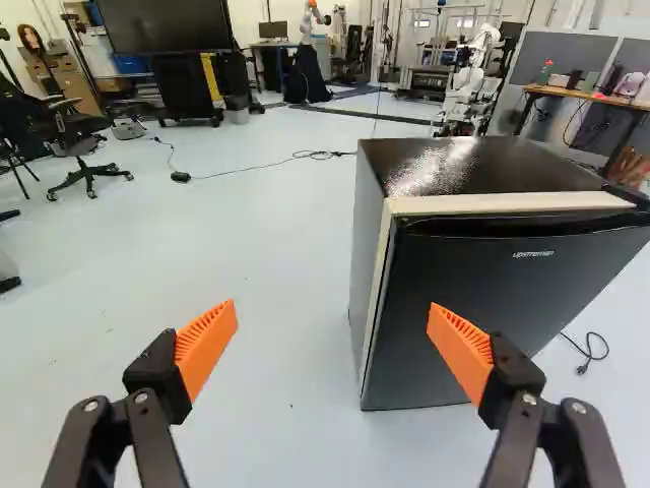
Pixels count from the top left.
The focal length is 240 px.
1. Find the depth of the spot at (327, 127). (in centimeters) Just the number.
389.6
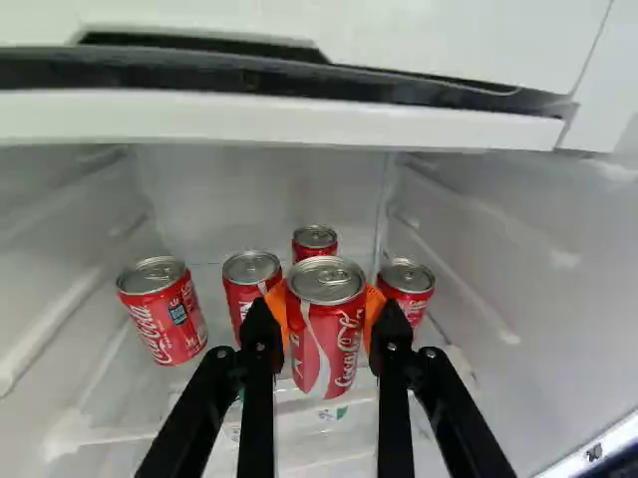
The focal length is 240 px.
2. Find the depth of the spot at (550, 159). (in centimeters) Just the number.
16.9
